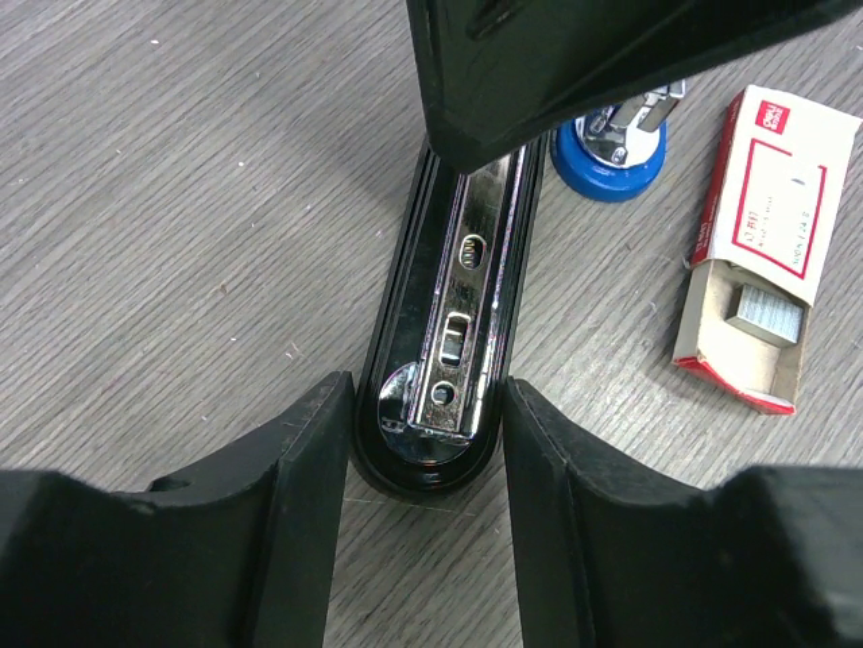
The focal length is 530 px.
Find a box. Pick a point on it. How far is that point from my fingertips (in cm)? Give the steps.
Where the fingertips would meet: at (423, 386), depth: about 14.9 cm
Box: at (774, 195), depth: about 16.4 cm
Forward = object depth - fingertip depth = 16.4 - 14.9 = 1.5 cm
Right of the fingertips: about 11.0 cm
Down from the fingertips: about -5.8 cm
Straight-line distance = sqrt(forward^2 + right^2 + down^2) = sqrt(1.5^2 + 11.0^2 + (-5.8)^2) = 12.5 cm
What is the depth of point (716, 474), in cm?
15.7
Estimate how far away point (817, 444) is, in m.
0.162
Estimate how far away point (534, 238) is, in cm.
16.9
